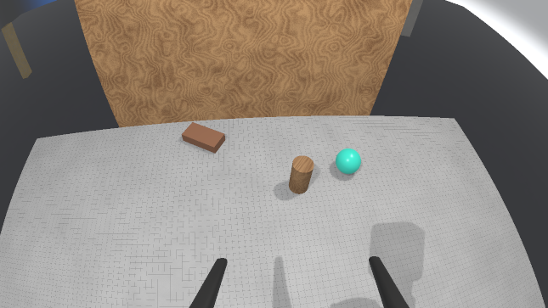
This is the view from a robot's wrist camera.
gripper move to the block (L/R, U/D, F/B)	Left by 15 cm, up by 2 cm, forward by 27 cm
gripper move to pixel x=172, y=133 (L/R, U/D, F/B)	Left by 21 cm, up by 2 cm, forward by 29 cm
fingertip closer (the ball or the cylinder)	The cylinder
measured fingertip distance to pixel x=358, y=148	33 cm
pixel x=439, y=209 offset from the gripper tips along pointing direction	22 cm
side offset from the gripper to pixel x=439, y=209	Right by 24 cm
